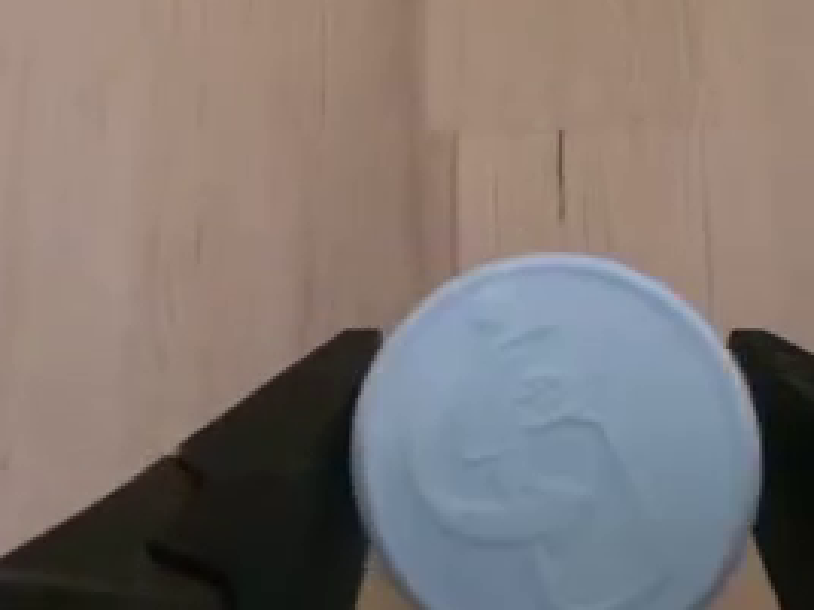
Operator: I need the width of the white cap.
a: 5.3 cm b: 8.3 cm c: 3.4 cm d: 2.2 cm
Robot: c
